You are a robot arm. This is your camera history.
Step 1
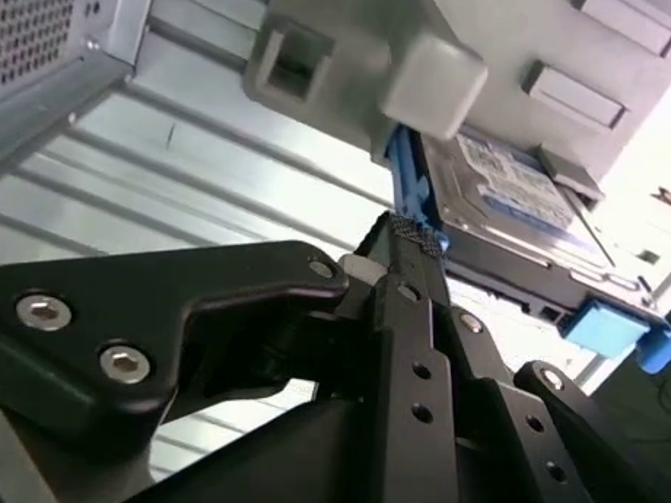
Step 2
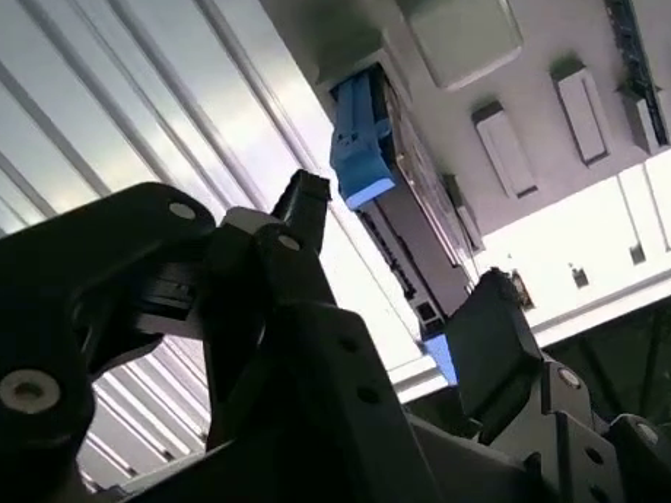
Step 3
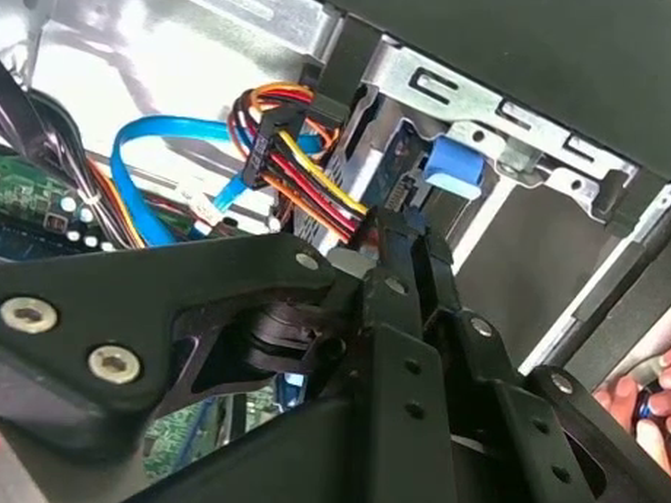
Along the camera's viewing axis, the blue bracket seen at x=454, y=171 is 0.167 meters out.
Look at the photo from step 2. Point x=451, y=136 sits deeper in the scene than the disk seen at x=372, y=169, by 0.149 meters.
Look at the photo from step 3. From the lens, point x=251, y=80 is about 0.307 meters away.
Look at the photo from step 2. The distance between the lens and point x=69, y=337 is 0.071 meters.
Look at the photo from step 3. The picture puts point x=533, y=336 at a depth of 0.203 meters.
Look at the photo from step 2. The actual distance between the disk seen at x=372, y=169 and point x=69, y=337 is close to 0.125 meters.
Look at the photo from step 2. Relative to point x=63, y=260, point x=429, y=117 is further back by 0.245 meters.
